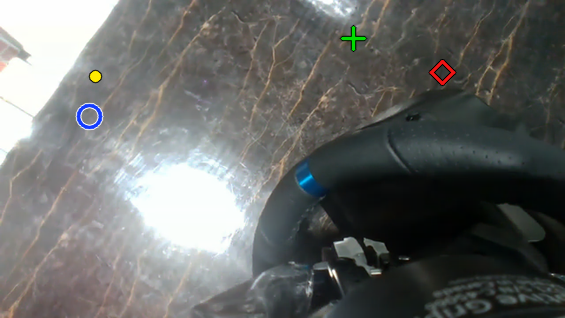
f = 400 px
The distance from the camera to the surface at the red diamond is 0.439 m.
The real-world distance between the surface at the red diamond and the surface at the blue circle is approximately 0.375 m.
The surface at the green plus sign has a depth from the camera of 0.435 m.
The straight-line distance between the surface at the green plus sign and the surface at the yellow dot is 0.273 m.
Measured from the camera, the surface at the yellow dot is 0.410 m away.
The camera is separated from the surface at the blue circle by 0.405 m.
